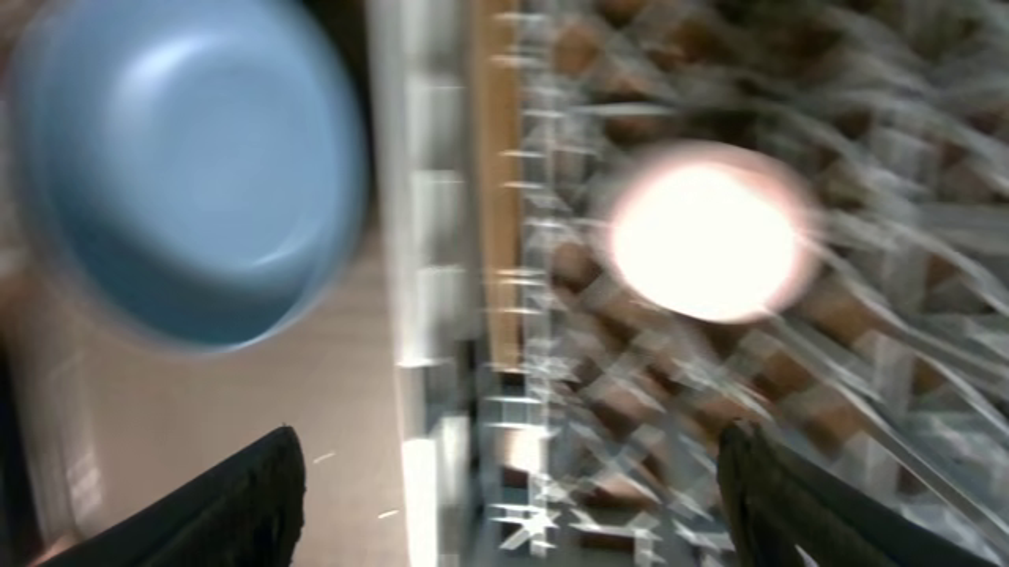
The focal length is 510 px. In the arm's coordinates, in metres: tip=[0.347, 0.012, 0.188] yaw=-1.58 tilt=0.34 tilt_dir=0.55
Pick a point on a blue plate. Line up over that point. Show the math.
Blue plate: pixel (186, 133)
Spot straight below the gripper: (566, 299)
Gap right in the picture ~ -0.234 m
Gap up in the picture ~ 0.095 m
Picture right, in the arm's axes = (cos(yaw), sin(yaw)) = (cos(-1.58), sin(-1.58)) = (-0.009, -1.000)
Picture up, in the arm's axes = (-sin(yaw), cos(yaw)) = (1.000, -0.009)
Move = gap right * picture right + gap up * picture up = -0.234 * (-0.009, -1.000) + 0.095 * (1.000, -0.009) = (0.097, 0.233) m
New position = tip + move = (0.347, 0.012) + (0.097, 0.233) = (0.444, 0.245) m
Length of the move = sqrt(0.097**2 + 0.233**2) = 0.252 m
Lined up before moving (within 0.02 m)? 0.252 >= 0.02, so no
